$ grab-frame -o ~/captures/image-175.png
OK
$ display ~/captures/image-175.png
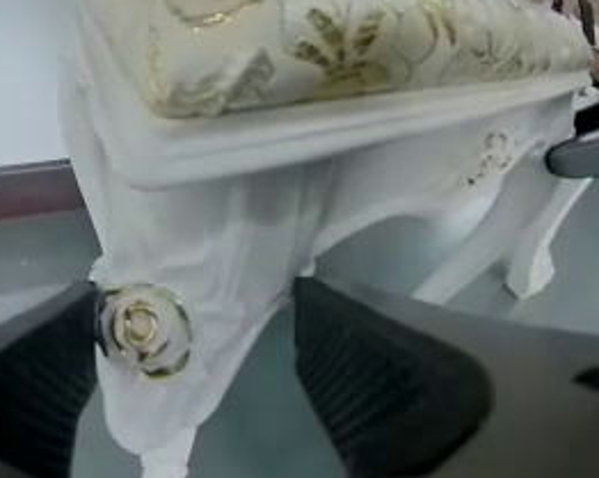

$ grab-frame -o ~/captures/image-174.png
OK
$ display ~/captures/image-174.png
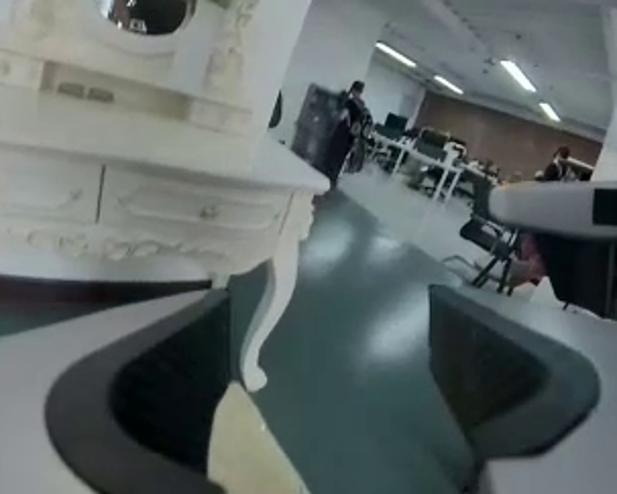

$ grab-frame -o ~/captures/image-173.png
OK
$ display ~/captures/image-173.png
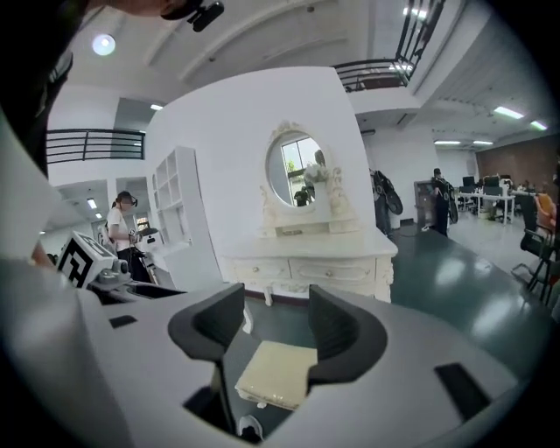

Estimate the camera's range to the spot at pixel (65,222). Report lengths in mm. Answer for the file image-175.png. 490
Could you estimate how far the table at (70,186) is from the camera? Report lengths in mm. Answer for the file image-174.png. 467
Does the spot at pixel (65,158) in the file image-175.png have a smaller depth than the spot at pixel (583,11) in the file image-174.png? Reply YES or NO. YES
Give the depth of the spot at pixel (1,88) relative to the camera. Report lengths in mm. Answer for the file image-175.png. 313
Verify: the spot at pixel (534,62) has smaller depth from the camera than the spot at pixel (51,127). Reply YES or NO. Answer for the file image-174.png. NO
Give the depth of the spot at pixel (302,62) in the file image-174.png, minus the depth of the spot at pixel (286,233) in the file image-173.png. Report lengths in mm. 2552
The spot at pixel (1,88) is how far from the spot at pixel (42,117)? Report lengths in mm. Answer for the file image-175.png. 74
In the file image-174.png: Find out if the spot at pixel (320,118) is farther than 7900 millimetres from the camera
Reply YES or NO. NO
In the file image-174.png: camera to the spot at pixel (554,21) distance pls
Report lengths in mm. 2024
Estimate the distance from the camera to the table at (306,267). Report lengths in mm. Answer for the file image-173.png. 611
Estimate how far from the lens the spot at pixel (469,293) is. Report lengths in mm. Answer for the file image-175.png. 635
